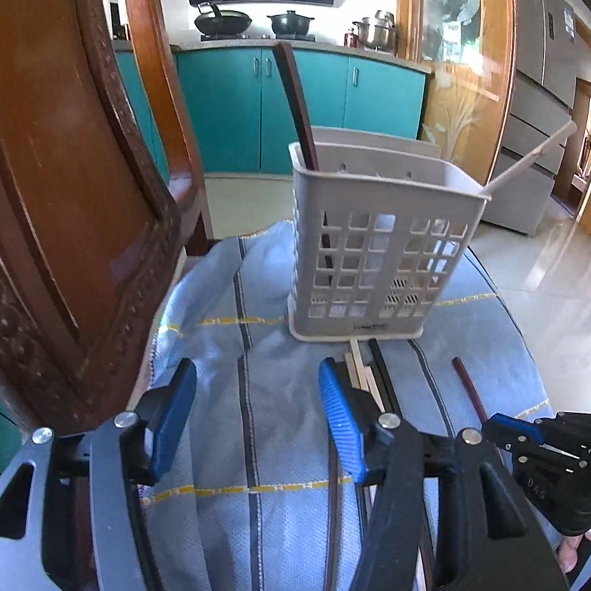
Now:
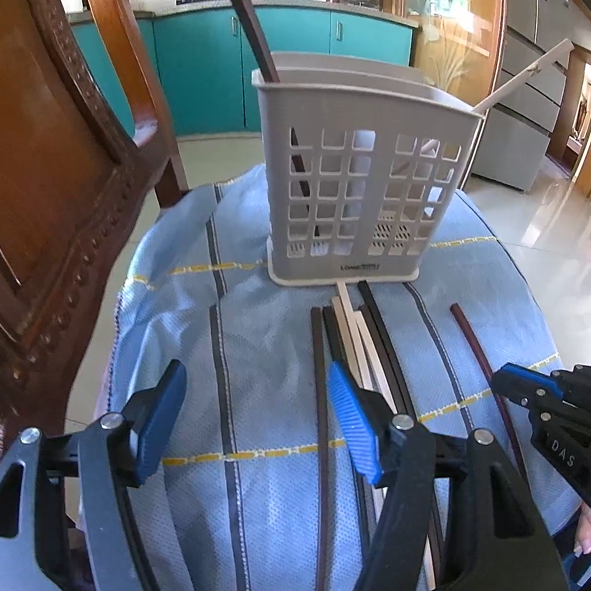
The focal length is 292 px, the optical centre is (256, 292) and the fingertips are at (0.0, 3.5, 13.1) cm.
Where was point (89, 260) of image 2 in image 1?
[135, 311]
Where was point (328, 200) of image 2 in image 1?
[349, 272]
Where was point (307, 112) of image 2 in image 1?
[338, 198]
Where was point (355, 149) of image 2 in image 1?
[377, 230]
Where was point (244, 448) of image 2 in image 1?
[265, 482]
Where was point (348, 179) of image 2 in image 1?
[368, 254]
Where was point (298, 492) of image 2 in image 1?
[310, 521]
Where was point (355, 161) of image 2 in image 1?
[375, 240]
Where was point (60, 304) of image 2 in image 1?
[112, 352]
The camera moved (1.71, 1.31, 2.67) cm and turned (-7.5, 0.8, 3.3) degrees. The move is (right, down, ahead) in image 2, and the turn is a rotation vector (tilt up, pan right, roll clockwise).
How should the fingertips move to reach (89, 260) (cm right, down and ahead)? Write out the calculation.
Match in image 1: (135, 311)
Lens distortion: too large to triangulate
Estimated depth: about 14.8 cm
Right of the camera: about -9.7 cm
Down from the camera: about -1.9 cm
From the fingertips = (right, down, depth) - fingertips = (-9.7, -1.9, 14.8) - (0.0, 3.5, 13.1) = (-9.7, -5.4, 1.7) cm
Between the fingers? no
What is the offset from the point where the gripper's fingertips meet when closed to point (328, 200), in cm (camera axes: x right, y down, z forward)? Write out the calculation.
Match in image 1: (349, 272)
Lens distortion: too large to triangulate
Estimated depth: about 17.4 cm
Right of the camera: about 4.5 cm
Down from the camera: about -5.8 cm
From the fingertips = (right, down, depth) - fingertips = (4.5, -5.8, 17.4) - (0.0, 3.5, 13.1) = (4.5, -9.3, 4.3) cm
Between the fingers? no
